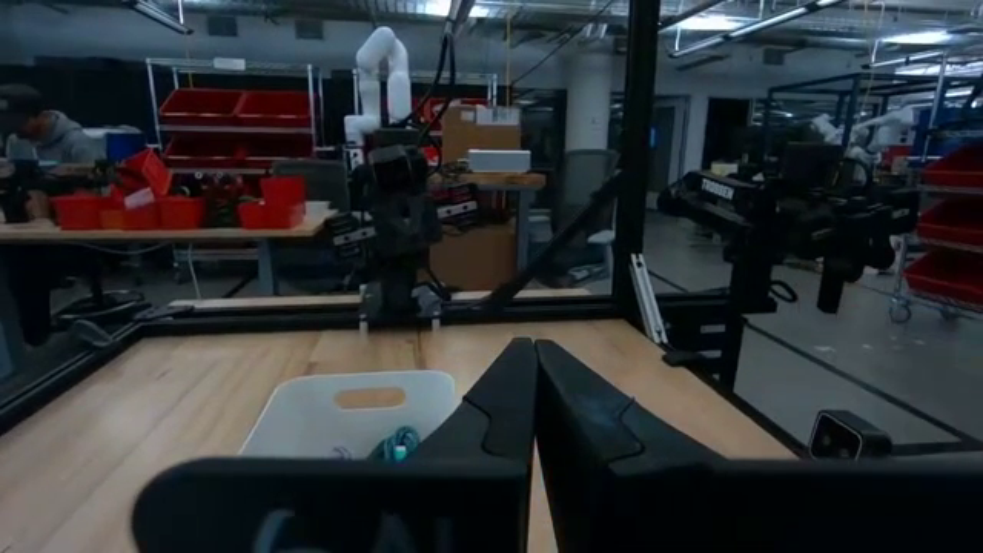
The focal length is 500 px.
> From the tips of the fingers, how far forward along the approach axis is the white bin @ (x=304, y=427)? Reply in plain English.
Counting only the direction the gripper points, the white bin @ (x=304, y=427) is ahead of the jaw tips by 0.228 m.
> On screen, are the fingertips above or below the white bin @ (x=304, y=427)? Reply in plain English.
In the image, the fingertips are above the white bin @ (x=304, y=427).
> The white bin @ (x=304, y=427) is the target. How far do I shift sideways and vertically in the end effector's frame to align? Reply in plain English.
In gripper coordinates, pointing the fingers straight at the white bin @ (x=304, y=427) calls for a shift of 0.160 m left and 0.185 m down.
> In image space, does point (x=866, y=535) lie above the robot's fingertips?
No.
